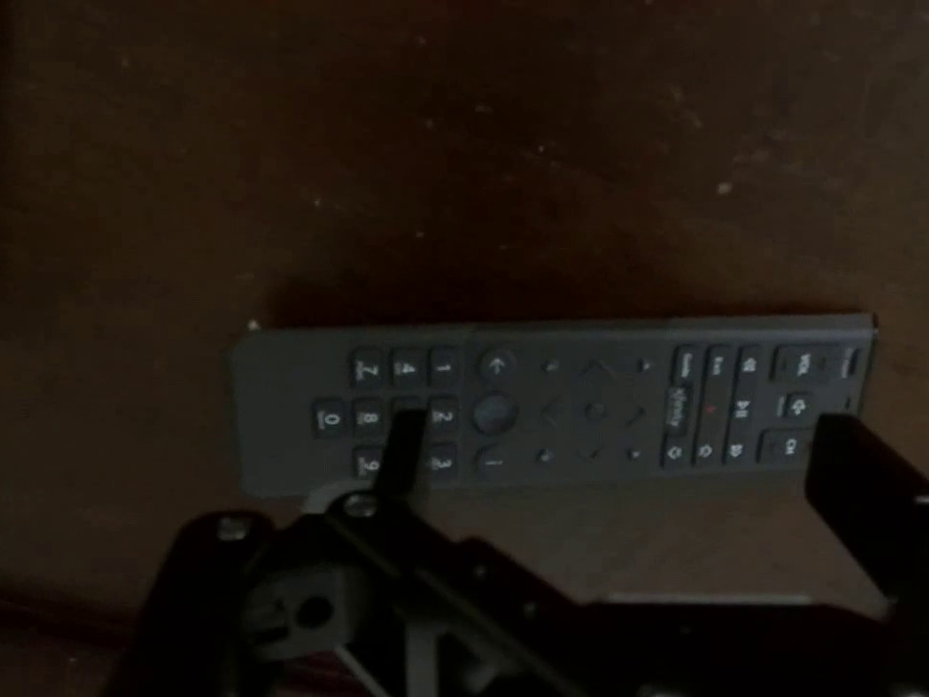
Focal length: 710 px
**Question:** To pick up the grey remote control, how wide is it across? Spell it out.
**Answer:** Four centimetres.

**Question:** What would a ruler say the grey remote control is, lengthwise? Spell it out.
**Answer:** Seventeen centimetres.

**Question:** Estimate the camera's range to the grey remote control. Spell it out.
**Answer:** Eighteen centimetres.

